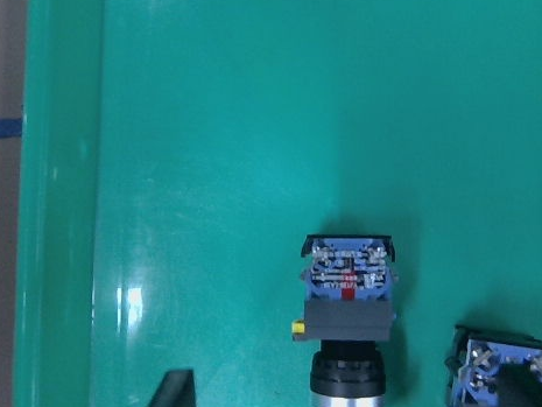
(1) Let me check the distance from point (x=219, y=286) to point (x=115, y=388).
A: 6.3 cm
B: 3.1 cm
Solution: A
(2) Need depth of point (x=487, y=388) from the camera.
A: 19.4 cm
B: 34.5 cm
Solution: A
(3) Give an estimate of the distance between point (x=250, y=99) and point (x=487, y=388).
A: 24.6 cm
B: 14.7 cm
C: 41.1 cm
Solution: B
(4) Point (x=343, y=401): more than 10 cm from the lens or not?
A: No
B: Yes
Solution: B
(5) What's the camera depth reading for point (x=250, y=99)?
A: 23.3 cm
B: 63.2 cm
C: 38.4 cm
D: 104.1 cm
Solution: A
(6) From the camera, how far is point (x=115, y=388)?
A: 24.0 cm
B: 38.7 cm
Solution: A
